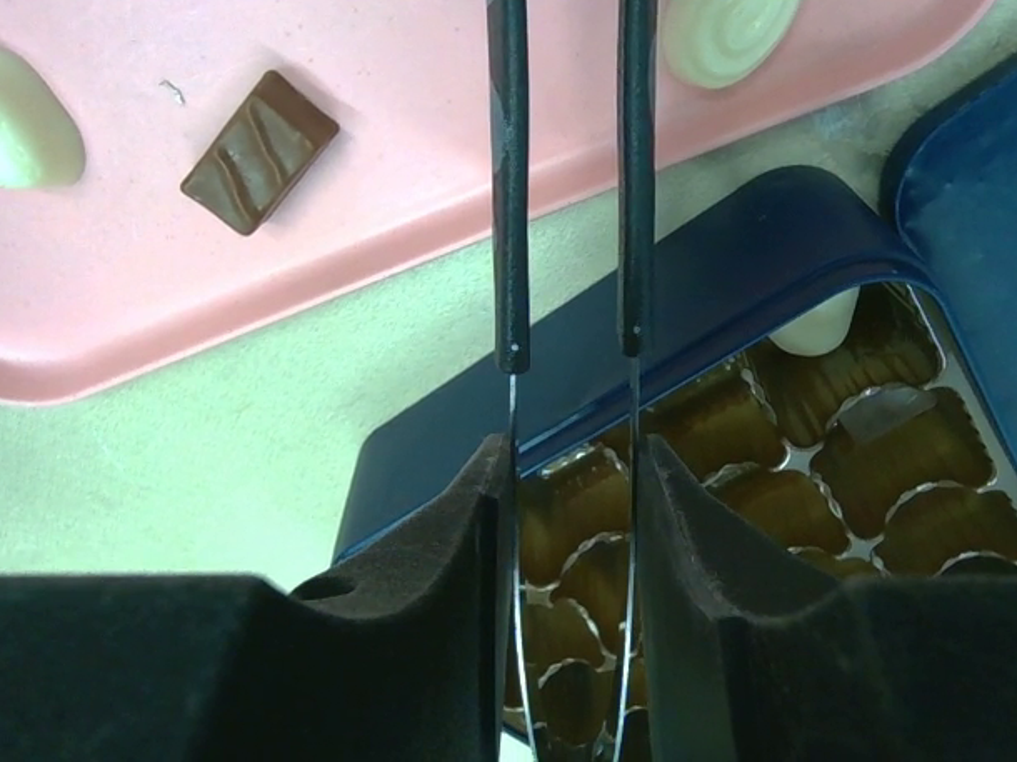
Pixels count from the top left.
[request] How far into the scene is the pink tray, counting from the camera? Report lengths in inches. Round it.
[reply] about 8 inches
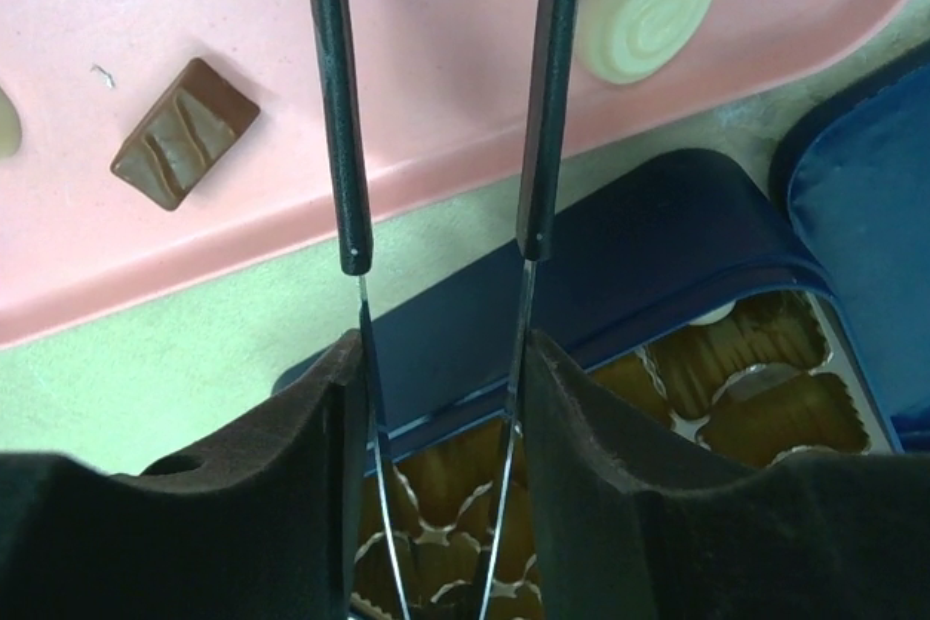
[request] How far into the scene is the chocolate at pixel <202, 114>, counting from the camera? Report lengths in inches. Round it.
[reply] about 6 inches
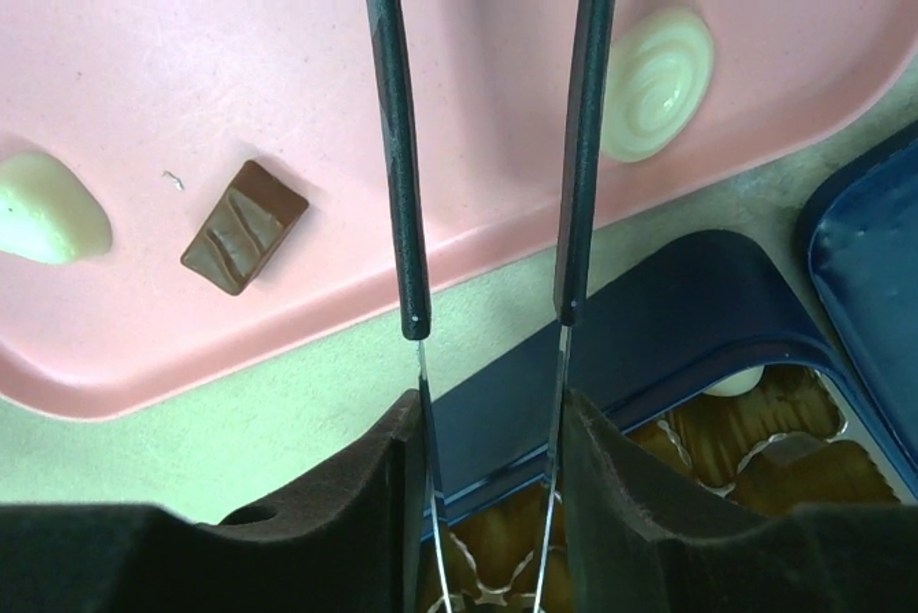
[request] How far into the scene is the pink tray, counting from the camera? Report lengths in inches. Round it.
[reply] about 6 inches
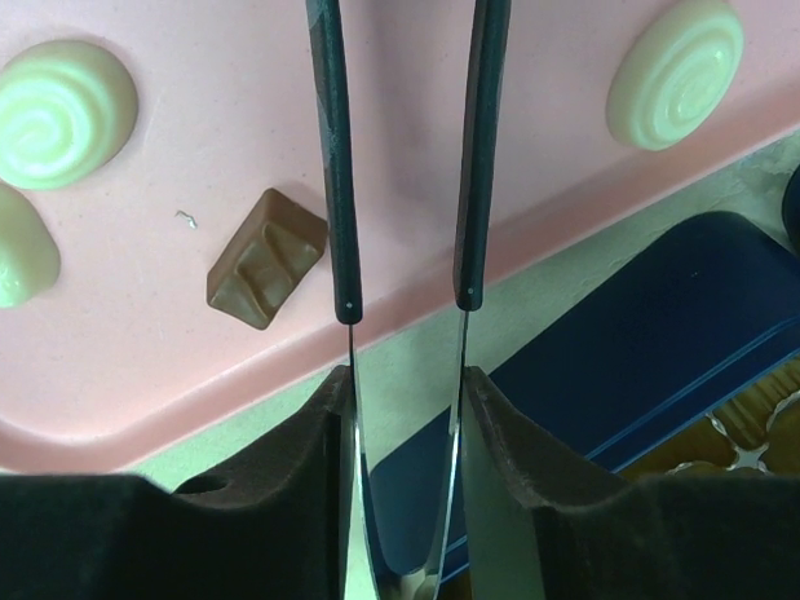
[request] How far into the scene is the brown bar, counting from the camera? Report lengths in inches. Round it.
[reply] about 6 inches
